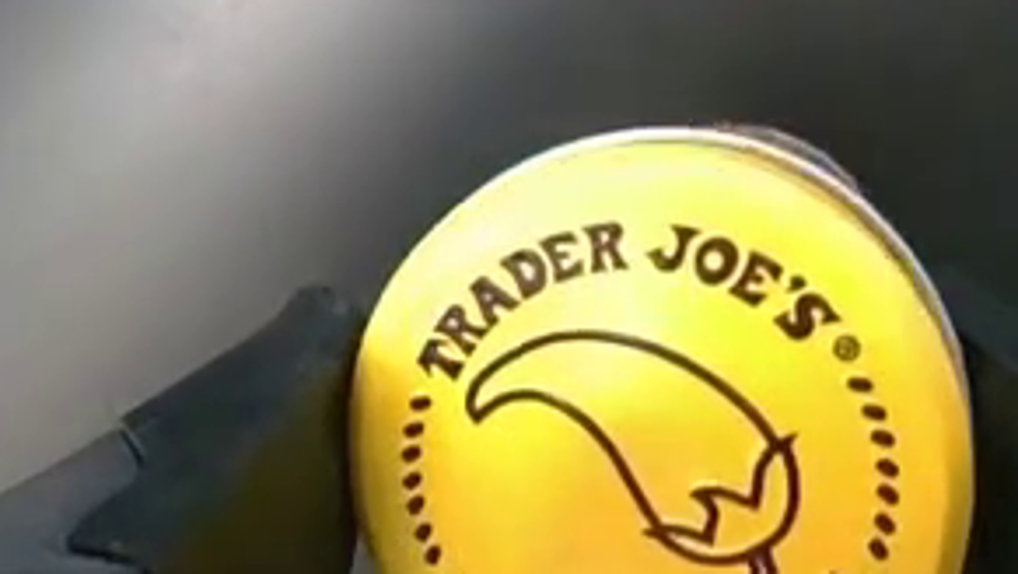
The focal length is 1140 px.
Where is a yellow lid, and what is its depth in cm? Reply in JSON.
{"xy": [666, 428], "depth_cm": 8.4}
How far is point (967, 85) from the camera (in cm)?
19.6
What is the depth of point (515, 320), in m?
0.085
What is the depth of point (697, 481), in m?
0.084
